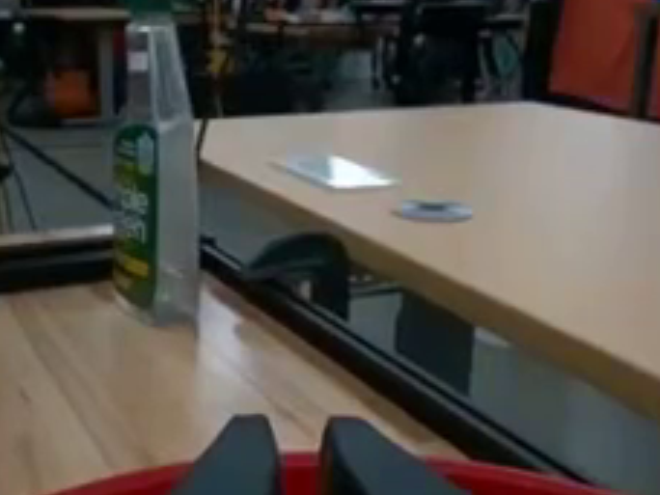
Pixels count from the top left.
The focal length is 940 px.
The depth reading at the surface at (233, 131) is 132.6 cm.
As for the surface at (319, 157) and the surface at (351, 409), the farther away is the surface at (319, 157).
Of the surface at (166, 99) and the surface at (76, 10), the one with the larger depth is the surface at (76, 10).
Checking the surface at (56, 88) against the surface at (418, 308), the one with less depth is the surface at (418, 308).
